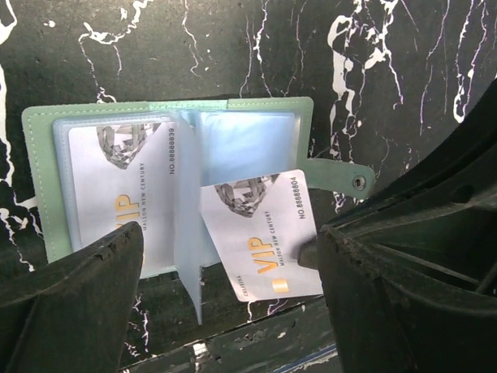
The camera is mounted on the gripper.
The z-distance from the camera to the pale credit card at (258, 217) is one hundred seventy-two millimetres.
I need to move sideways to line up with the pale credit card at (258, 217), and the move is fourteen millimetres right.
